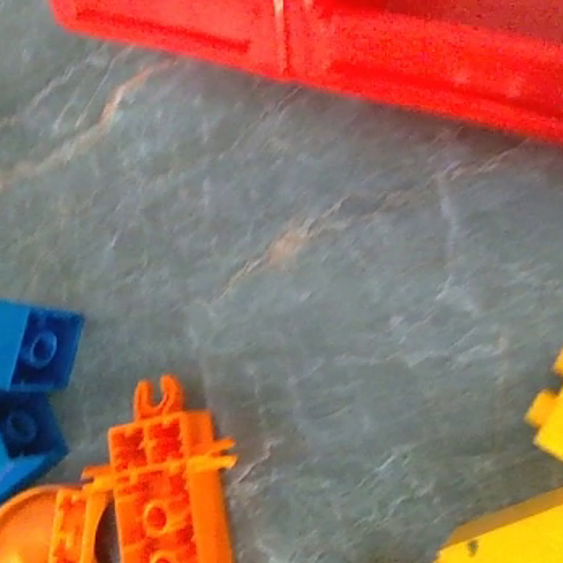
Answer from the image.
Suppose the picture is shown in a mirror. Does the blue bricks then appear on the right?

yes

Suppose a check flags an error unless the blue bricks sits right of the gripper from the camera's view. Would the check pass?

no

A card covers exactly one half of the image, right or left. Which half must it be if the part of the orange plate located at <169, 500> is hidden?

left

